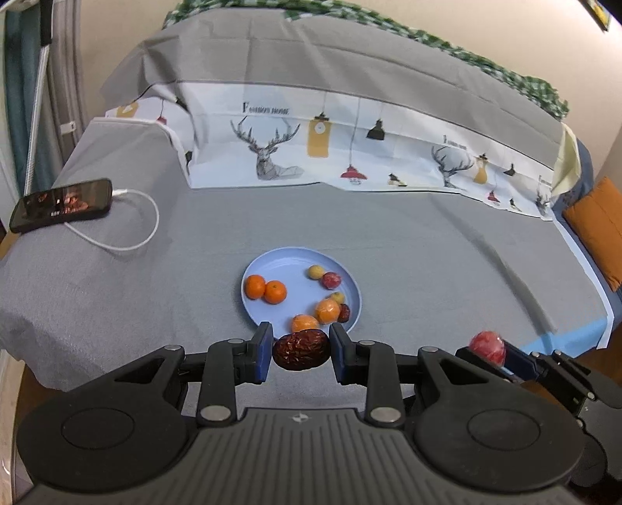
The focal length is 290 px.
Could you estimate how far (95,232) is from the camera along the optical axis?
0.964 feet

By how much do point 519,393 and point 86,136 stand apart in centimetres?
66.4

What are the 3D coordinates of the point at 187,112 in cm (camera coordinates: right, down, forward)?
(-28.3, -35.6, 60.2)

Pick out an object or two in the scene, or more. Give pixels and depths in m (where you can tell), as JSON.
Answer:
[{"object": "white cable", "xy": [157, 217]}, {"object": "phone", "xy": [60, 204], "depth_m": 0.277}, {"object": "grey-covered bed", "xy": [428, 253], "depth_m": 0.626}, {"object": "blue plate", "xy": [280, 260], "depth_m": 0.514}, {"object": "wrinkled dark red date", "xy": [301, 349], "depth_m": 0.132}]

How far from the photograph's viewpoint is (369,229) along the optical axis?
25.27 inches

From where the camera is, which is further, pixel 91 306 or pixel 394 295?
pixel 394 295

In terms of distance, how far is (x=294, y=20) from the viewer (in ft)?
1.836

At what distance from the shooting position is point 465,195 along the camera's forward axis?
2.808ft

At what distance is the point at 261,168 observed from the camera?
0.709 m

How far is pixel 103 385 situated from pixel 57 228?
335 millimetres

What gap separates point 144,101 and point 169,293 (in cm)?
52.0

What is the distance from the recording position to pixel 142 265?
0.362 metres

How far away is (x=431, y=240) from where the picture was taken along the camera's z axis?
2.165ft

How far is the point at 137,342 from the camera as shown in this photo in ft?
0.924

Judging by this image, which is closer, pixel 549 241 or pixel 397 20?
pixel 397 20

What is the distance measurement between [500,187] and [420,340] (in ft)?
2.756

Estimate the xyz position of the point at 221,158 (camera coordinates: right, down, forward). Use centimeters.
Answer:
(-20.7, -25.6, 68.8)

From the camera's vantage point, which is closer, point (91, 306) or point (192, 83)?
point (91, 306)
